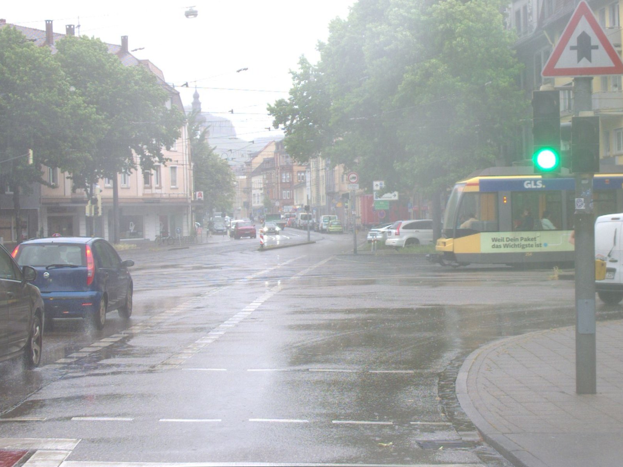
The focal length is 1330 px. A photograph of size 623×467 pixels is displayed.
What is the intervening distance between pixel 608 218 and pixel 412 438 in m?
15.9

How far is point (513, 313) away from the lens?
510 inches

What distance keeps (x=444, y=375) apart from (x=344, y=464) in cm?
614

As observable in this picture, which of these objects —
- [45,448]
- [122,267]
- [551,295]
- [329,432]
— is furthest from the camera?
[122,267]

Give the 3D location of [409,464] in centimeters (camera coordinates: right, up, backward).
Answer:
(67, -158, -917)

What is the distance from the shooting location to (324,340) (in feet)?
63.5

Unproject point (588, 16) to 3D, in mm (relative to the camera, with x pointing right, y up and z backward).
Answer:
(2658, 2074, -12862)

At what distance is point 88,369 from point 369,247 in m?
57.3

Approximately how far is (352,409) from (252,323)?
10309mm

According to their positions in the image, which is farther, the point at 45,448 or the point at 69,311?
the point at 69,311

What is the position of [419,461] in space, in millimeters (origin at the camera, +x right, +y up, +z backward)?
(731, -1526, -9012)

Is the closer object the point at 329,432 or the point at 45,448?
the point at 45,448

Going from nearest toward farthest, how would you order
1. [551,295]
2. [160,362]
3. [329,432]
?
[329,432] < [551,295] < [160,362]

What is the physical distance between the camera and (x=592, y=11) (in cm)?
1285

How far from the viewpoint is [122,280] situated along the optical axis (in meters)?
20.9

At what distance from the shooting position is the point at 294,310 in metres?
25.3

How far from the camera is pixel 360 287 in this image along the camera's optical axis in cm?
3240

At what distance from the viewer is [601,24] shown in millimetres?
12882

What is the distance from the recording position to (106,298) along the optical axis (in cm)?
2053

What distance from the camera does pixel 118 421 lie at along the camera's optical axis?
10.9 m

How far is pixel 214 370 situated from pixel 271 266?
6273 cm

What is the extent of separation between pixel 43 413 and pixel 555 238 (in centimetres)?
3249
